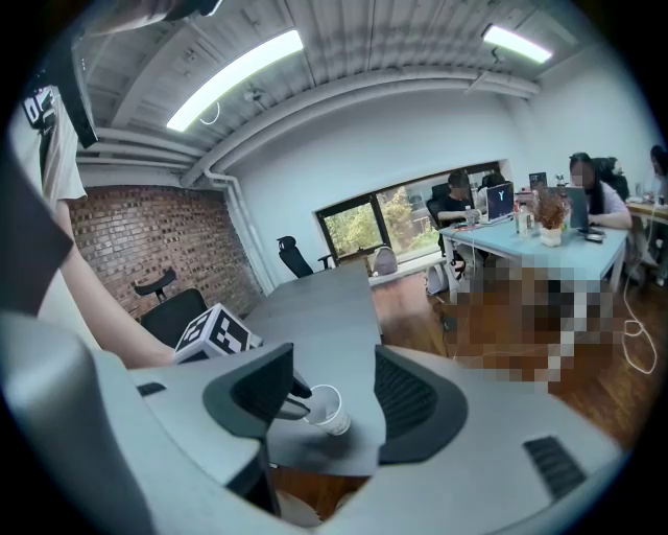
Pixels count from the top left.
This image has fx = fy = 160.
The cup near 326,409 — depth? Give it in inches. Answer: About 9.2 inches.
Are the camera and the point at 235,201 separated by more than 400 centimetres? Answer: No.
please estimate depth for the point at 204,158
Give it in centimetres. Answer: About 136.8 centimetres.
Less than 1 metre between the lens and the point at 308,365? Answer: Yes.
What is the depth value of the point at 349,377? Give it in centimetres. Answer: About 33.0 centimetres.
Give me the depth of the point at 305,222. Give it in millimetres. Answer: About 2259 millimetres.
